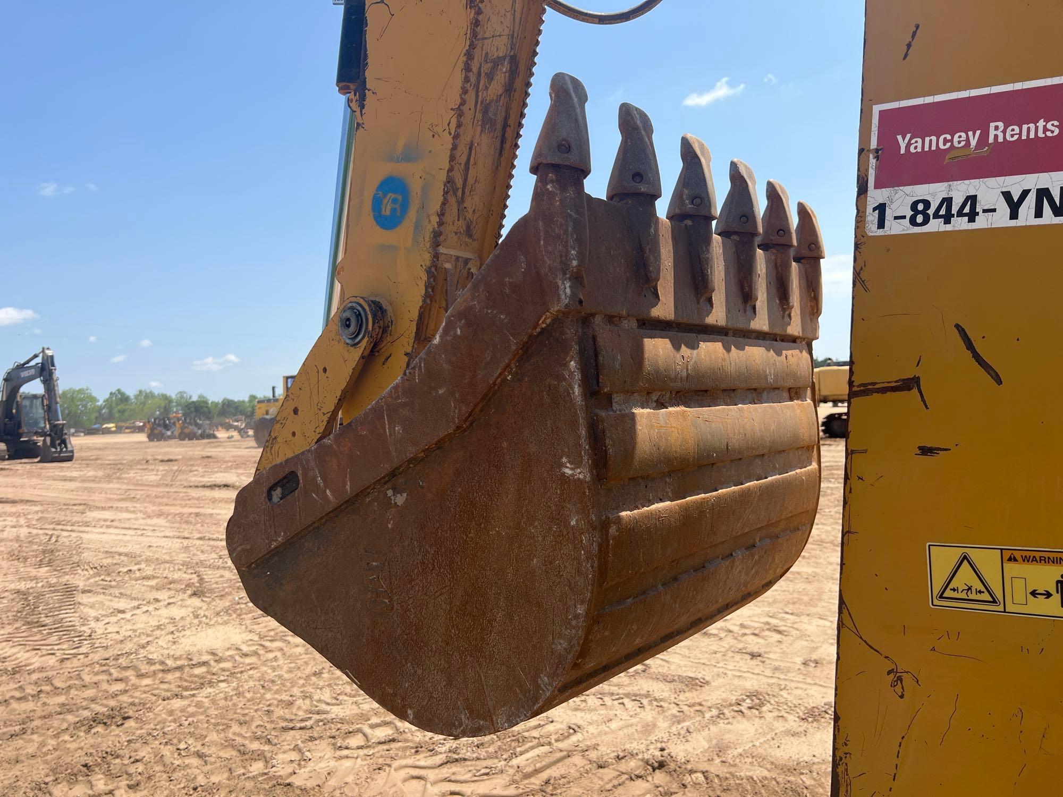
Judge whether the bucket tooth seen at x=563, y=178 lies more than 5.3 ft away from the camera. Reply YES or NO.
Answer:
YES
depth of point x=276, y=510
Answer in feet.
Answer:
9.2 ft
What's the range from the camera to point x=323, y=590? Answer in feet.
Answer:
9.1 ft
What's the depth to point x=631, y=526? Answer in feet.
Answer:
8.7 ft
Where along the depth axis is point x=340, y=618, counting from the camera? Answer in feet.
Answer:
9.1 ft
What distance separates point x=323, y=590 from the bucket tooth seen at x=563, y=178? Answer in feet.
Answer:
3.9 ft
